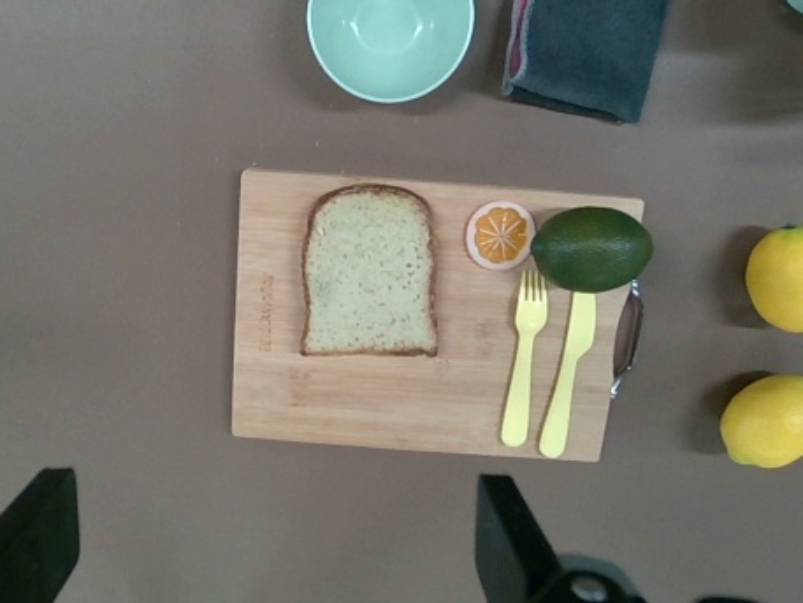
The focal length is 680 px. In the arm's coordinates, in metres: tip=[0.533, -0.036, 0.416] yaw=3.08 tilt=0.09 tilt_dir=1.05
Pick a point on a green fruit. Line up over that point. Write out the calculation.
Green fruit: pixel (591, 248)
Where the gripper would land: (327, 220)
Error right in the picture ≈ 0.195 m
Error up in the picture ≈ -0.013 m
Picture right, in the arm's axes = (cos(yaw), sin(yaw)) = (cos(3.08), sin(3.08)) = (-0.998, 0.062)
Picture up, in the arm's axes = (-sin(yaw), cos(yaw)) = (-0.062, -0.998)
Move = error right × picture right + error up × picture up = 0.195 × (-0.998, 0.062) + (-0.013) × (-0.062, -0.998) = (-0.194, 0.025) m
Goal = tip + move = (0.533, -0.036) + (-0.194, 0.025) = (0.339, -0.011) m
Distance to move = √((-0.194)² + 0.025²) = 0.196 m
Lined up before moving (within 0.02 m)? 0.196 ≥ 0.02, so no
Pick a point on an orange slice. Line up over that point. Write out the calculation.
Orange slice: pixel (501, 229)
Where the gripper would land: (327, 220)
Error right in the picture ≈ 0.142 m
Error up in the picture ≈ -0.007 m
Picture right, in the arm's axes = (cos(yaw), sin(yaw)) = (cos(3.08), sin(3.08)) = (-0.998, 0.062)
Picture up, in the arm's axes = (-sin(yaw), cos(yaw)) = (-0.062, -0.998)
Move = error right × picture right + error up × picture up = 0.142 × (-0.998, 0.062) + (-0.007) × (-0.062, -0.998) = (-0.141, 0.016) m
Goal = tip + move = (0.533, -0.036) + (-0.141, 0.016) = (0.392, -0.020) m
Distance to move = √((-0.141)² + 0.016²) = 0.142 m
Lined up before moving (within 0.02 m)? 0.142 ≥ 0.02, so no
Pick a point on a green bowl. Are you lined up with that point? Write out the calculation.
Green bowl: pixel (390, 9)
Where the gripper would land: (327, 220)
Error right in the picture ≈ 0.051 m
Error up in the picture ≈ 0.164 m
Picture right, in the arm's axes = (cos(yaw), sin(yaw)) = (cos(3.08), sin(3.08)) = (-0.998, 0.062)
Picture up, in the arm's axes = (-sin(yaw), cos(yaw)) = (-0.062, -0.998)
Move = error right × picture right + error up × picture up = 0.051 × (-0.998, 0.062) + 0.164 × (-0.062, -0.998) = (-0.061, -0.161) m
Goal = tip + move = (0.533, -0.036) + (-0.061, -0.161) = (0.472, -0.197) m
Distance to move = √((-0.061)² + (-0.161)²) = 0.172 m
Lined up (within 0.02 m)? 0.172 ≥ 0.02, so no
